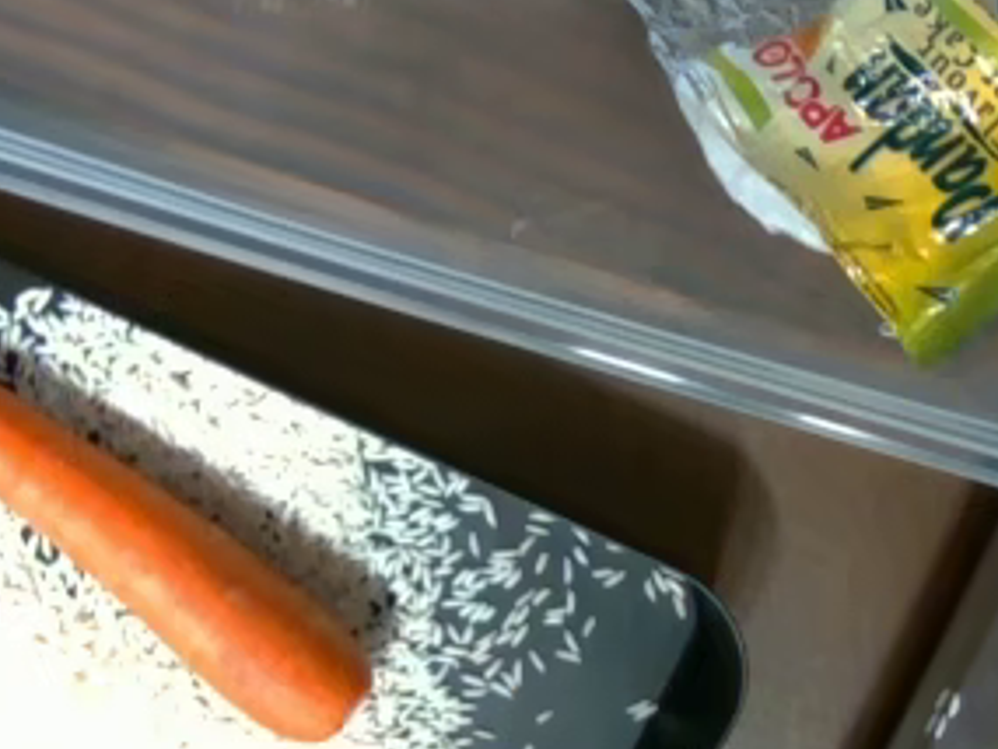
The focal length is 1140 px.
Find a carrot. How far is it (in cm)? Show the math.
Location: (239, 621)
Endpoints: (87, 568), (152, 486)
Apparent span = √((152 − 87)² + (568 − 486)²) = 105 px
True span ≈ 2.4 cm
Distance from the camera = focal length × true span ÷ apparent span = 1140 × 2.4 ÷ 105 = 26.1 cm
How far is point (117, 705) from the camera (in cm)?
29.3
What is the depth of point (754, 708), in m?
0.294
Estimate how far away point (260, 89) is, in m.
0.265
